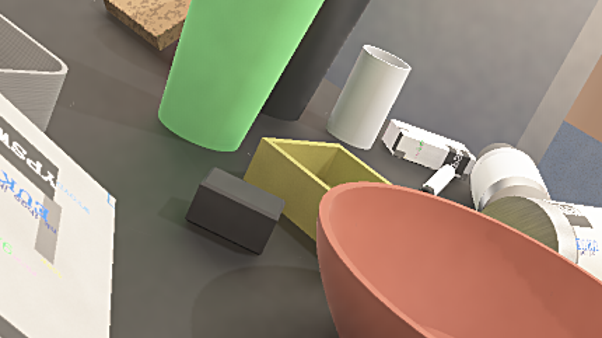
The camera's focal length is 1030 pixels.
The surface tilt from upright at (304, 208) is 0 degrees.
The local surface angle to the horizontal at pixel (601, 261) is 62 degrees.
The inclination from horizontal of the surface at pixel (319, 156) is 90 degrees.
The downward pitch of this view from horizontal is 18 degrees.
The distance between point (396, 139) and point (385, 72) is 5.5 cm.
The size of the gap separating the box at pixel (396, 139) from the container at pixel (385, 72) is 1.4 cm.
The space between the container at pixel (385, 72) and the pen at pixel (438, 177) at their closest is 4.4 cm.
